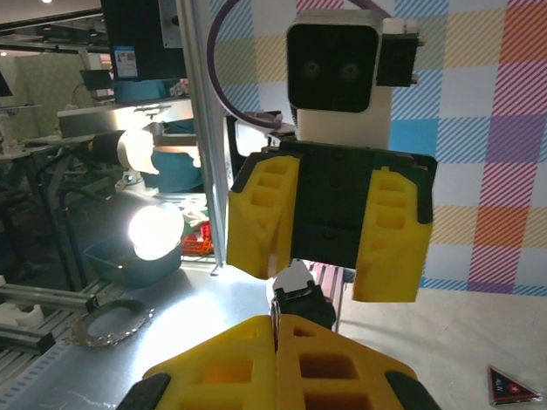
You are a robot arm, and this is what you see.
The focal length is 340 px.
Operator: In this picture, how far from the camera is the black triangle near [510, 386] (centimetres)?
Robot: Roughly 47.2 cm
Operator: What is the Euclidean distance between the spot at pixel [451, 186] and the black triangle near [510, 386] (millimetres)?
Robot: Roughly 355 mm
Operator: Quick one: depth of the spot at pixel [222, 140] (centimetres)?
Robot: Roughly 76.5 cm
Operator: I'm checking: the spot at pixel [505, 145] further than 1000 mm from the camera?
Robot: No
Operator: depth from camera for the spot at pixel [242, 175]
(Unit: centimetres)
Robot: Roughly 16.1 cm
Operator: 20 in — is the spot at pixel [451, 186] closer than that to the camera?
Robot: No
